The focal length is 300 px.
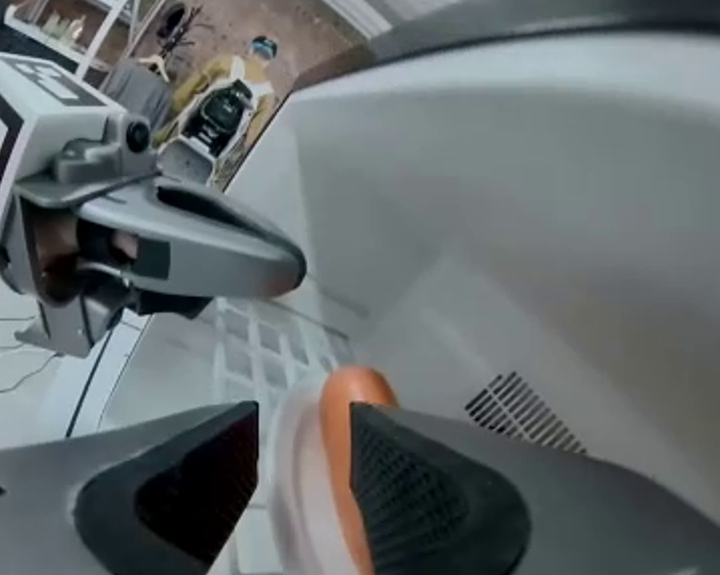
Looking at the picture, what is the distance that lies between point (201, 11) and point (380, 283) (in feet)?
9.44

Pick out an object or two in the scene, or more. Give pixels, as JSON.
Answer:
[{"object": "plate", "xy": [301, 517]}]

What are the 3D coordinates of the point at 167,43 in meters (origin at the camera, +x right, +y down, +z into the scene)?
(-1.301, -1.748, 1.469)

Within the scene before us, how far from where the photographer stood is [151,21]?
57.60 inches

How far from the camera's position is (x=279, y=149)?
20.1cm

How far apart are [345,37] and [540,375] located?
3.01 metres

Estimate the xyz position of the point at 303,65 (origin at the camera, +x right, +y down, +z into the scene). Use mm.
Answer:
(-421, -1932, 2203)

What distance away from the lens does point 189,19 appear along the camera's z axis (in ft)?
4.65

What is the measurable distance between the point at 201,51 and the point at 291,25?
802mm

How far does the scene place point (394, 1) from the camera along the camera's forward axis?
1.99 m

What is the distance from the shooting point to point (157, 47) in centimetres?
156.2

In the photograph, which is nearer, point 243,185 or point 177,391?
point 243,185

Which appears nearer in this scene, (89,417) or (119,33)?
(89,417)

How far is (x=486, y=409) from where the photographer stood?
0.763 ft

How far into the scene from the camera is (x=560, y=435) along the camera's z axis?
186mm

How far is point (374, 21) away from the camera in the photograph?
1.90 m

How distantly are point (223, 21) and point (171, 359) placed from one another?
284.3 centimetres
